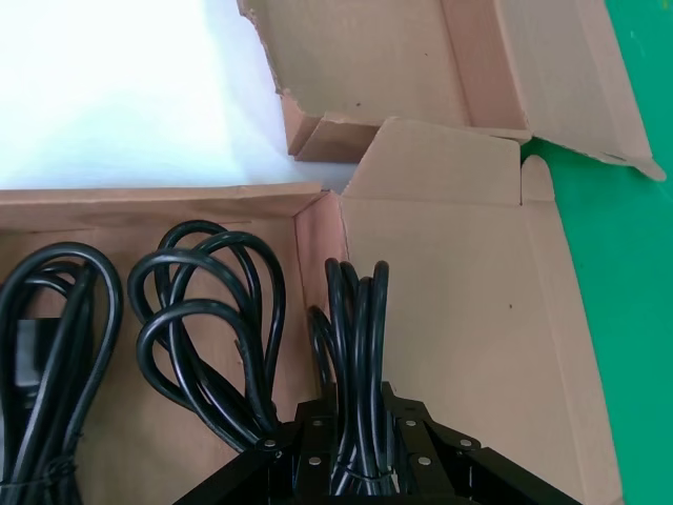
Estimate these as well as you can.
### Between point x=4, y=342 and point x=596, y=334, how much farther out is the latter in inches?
About 6.2 inches.

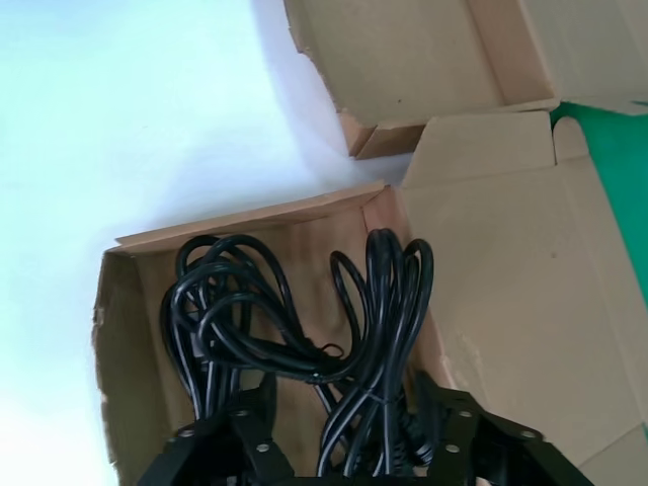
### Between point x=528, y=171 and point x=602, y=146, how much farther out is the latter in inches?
About 2.1 inches.

